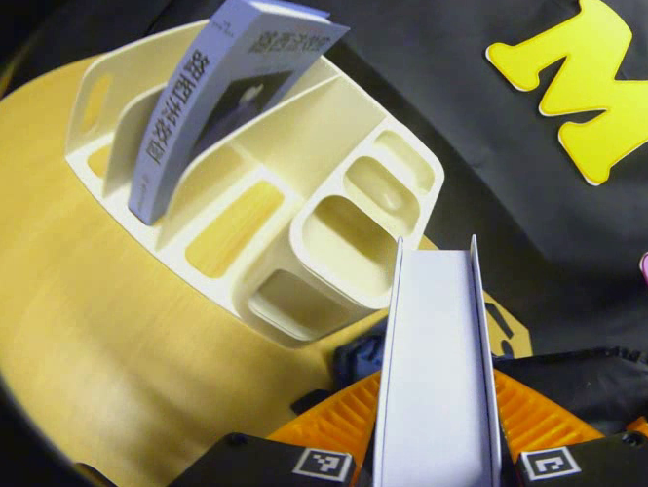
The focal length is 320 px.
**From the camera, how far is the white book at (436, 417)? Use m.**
0.08 m.

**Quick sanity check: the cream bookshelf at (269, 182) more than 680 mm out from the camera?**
No.

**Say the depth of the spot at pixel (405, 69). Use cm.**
44 cm.

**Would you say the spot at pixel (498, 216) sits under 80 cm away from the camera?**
Yes.

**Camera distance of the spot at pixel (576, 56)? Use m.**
0.29 m.

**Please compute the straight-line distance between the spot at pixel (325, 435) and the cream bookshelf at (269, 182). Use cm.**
38 cm.

